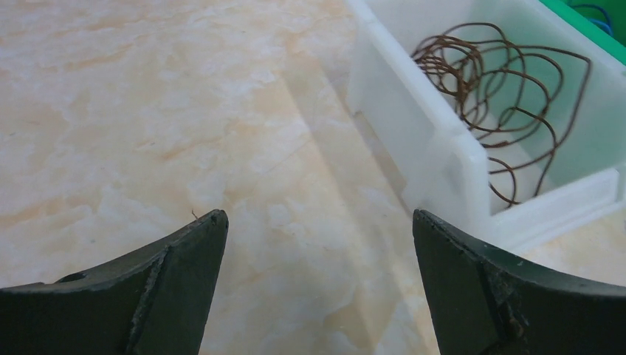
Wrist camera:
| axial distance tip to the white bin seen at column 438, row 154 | 2.7 cm |
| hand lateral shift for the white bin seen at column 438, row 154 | 5.9 cm to the right |
